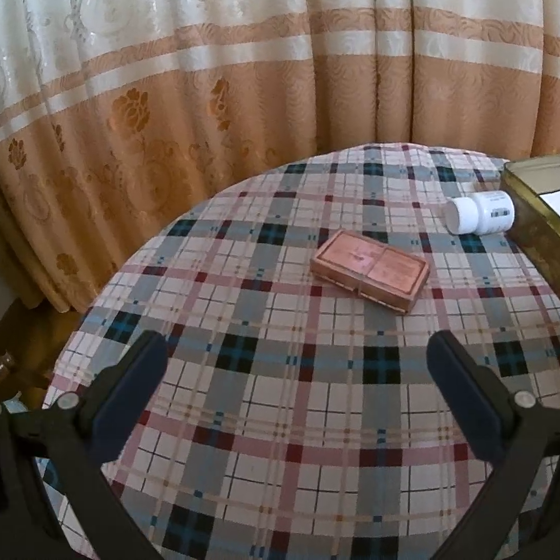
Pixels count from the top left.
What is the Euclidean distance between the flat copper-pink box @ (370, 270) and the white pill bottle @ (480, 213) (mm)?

I get 108 mm.

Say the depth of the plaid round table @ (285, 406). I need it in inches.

The depth is 5.8 in.

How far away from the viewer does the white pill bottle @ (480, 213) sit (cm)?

21.5 cm from the camera.

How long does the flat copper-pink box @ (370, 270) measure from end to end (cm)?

Roughly 7.3 cm at its longest.

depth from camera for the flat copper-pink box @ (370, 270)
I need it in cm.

The camera is 19.5 cm from the flat copper-pink box @ (370, 270).

